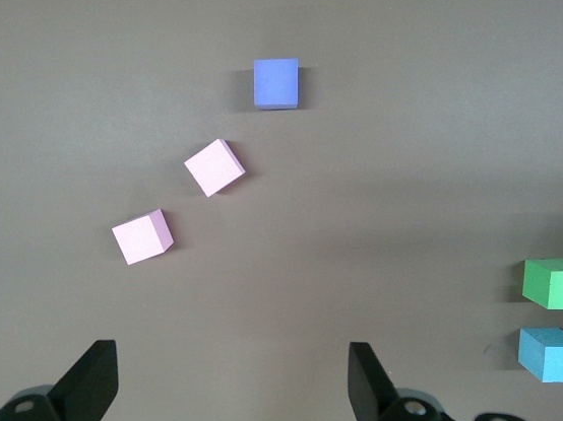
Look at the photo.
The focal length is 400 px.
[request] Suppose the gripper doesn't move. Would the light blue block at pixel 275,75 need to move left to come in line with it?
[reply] Yes.
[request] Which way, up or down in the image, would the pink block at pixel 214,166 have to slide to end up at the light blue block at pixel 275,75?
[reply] Up.
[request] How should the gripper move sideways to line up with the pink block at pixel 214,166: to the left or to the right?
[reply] Left.
